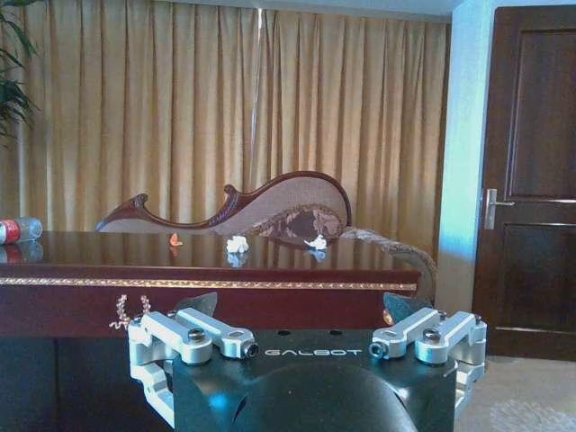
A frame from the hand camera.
closer to viewer point <27, 417> vs point <436, 34>: Point <27, 417>.
viewer distance to point <543, 86>: 6 feet.
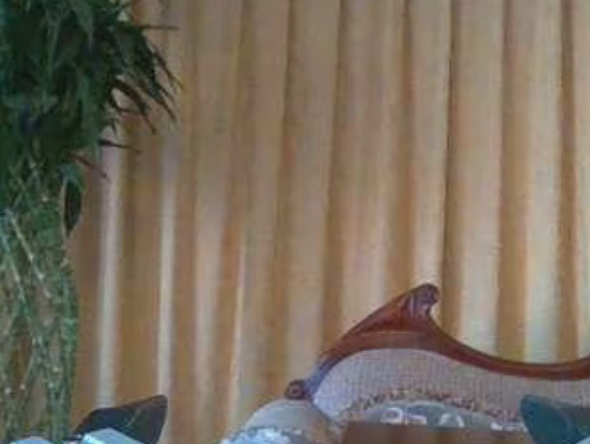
viewer distance to point <581, 73>: 8 feet.
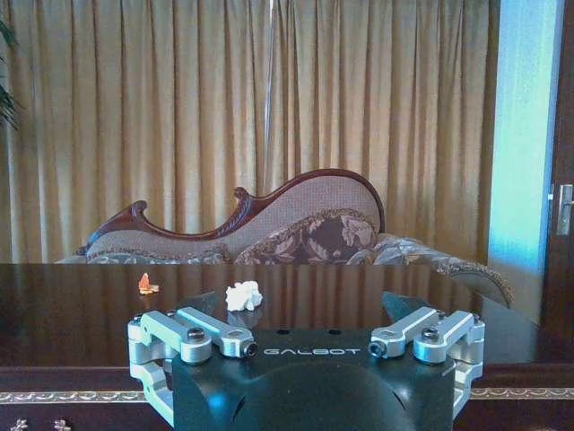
viewer distance to point <232, 245>: 6 feet.
